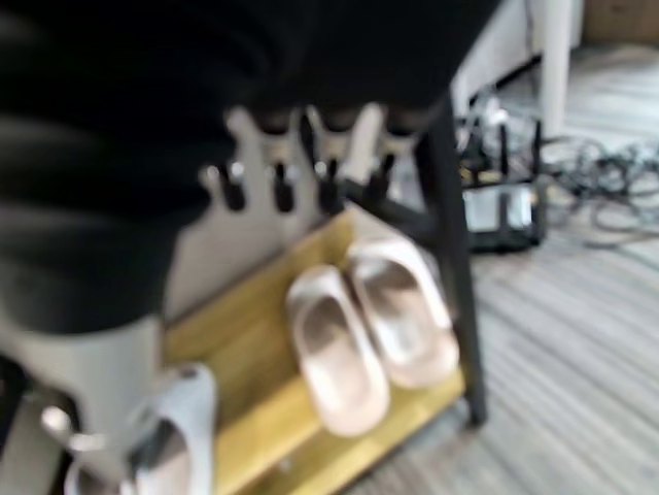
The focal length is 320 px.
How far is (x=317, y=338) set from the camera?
41.2cm

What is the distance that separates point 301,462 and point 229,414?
15.2cm

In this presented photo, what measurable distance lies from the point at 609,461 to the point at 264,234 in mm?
572

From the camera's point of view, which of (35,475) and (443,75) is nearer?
(443,75)

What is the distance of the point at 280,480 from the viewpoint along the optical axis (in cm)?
48.9

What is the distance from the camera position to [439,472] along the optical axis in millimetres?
504

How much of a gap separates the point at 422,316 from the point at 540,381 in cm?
31.5

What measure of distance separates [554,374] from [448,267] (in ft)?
1.283

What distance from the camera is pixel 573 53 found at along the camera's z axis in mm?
1203

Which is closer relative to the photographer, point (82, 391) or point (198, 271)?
point (82, 391)

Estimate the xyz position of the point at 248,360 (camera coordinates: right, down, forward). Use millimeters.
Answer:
(-99, 143, 477)

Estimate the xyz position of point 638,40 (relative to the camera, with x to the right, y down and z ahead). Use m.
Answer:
(1.109, -0.764, 1.078)

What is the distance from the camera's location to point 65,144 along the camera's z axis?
43 millimetres

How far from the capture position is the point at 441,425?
54.7 centimetres

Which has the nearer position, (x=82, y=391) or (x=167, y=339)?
(x=82, y=391)

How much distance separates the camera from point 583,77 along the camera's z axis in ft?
3.505

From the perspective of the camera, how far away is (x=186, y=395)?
1.376 ft
